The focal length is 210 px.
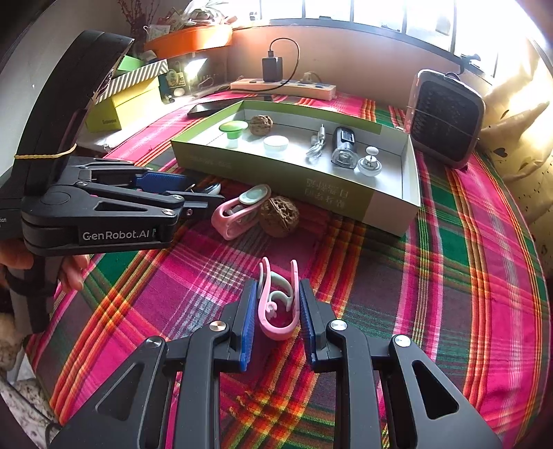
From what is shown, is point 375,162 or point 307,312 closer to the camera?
point 307,312

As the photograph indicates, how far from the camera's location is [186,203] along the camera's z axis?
0.128 meters

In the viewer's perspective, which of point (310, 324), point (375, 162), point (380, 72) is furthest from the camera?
point (380, 72)

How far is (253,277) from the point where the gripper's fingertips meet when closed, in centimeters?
1.8

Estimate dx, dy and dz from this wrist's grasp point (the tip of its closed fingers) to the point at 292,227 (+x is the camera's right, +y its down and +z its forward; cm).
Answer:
(1.1, -4.0, 1.4)

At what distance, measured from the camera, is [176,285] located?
0.131 metres

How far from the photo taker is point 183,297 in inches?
4.95

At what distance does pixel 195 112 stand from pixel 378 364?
413mm

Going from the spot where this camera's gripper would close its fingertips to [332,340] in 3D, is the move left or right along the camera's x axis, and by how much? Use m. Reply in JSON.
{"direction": "right", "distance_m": 0.021}

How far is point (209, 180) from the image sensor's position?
0.200 meters

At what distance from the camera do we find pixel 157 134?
0.302 meters

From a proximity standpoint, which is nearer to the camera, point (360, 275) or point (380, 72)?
point (360, 275)

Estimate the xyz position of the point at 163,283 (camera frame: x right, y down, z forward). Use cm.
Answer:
(-7.8, 3.6, 13.2)

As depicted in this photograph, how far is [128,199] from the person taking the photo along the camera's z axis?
94mm

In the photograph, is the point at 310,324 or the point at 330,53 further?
the point at 330,53

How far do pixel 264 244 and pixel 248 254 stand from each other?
1.4cm

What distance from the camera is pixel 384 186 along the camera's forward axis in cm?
19.1

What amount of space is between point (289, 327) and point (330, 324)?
0.093 ft

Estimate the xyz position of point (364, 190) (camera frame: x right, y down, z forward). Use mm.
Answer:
(63, -29, 139)

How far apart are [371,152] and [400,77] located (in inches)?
17.13

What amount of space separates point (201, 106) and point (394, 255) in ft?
1.339

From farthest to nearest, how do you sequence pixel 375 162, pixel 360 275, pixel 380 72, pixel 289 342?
pixel 380 72 → pixel 375 162 → pixel 360 275 → pixel 289 342

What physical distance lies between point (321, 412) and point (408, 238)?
14.3 cm

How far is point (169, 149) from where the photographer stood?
0.257 meters

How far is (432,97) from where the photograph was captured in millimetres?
183

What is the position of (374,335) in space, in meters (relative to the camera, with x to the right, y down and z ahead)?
(0.060, 0.062, 0.107)

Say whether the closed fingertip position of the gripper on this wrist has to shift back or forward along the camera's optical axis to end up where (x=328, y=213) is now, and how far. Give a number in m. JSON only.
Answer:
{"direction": "forward", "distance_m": 0.040}
